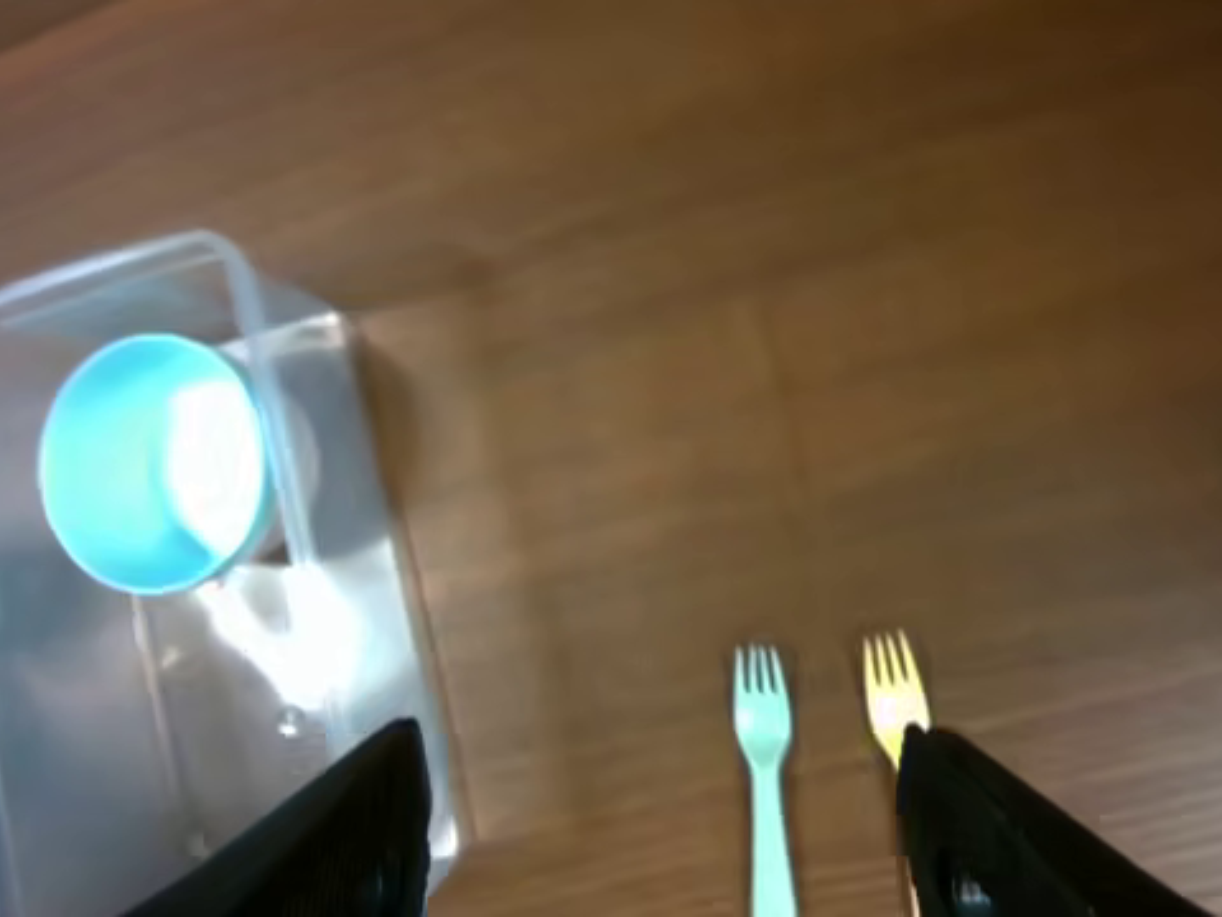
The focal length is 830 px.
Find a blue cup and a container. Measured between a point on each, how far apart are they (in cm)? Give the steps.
Blue cup: at (151, 462), depth ≈ 41.6 cm
Container: at (146, 711), depth ≈ 44.6 cm
Difference across the image ≈ 13.8 cm
Depth difference = 44.6 − 41.6 = 3.0 cm
Total distance = √(difference across the image² + depth difference²) = √(13.8² + 3.0²) = 14.1 cm
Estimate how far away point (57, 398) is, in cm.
38.3
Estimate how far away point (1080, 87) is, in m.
0.381
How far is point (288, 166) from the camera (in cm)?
45.1
